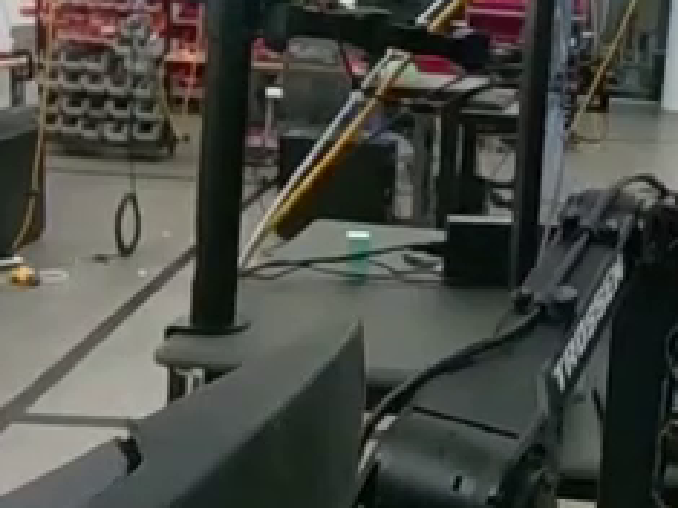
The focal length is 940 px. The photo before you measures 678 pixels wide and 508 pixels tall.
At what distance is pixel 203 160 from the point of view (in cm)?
105.5

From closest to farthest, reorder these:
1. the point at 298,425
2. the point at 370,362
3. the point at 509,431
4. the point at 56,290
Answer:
the point at 298,425 → the point at 509,431 → the point at 370,362 → the point at 56,290

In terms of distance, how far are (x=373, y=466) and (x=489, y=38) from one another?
2.925 ft

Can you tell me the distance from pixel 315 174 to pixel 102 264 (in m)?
3.386

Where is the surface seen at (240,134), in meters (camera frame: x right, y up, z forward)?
(-0.100, 0.130, 1.048)

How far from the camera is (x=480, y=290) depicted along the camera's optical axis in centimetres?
124.0

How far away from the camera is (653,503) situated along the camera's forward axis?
615mm

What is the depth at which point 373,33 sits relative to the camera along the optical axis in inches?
43.60

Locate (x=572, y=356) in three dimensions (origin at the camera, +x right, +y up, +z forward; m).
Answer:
(0.113, -0.050, 0.445)

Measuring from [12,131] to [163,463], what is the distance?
4.619 m

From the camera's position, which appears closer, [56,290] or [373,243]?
[373,243]

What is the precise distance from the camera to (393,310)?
1.158 meters

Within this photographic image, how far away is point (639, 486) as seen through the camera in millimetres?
611

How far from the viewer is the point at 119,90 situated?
5780 millimetres

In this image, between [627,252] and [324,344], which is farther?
[627,252]

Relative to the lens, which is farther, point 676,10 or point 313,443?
point 676,10

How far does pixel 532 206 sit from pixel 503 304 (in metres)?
0.167

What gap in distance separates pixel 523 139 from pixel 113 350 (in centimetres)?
276.8

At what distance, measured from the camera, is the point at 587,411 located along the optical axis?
1015 mm

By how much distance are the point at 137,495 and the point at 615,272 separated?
45.1 cm

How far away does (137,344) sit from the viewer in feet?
11.924

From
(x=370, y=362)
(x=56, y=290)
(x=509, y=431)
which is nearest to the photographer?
(x=509, y=431)

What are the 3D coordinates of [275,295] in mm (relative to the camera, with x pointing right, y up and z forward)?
(-72, -50, 1208)
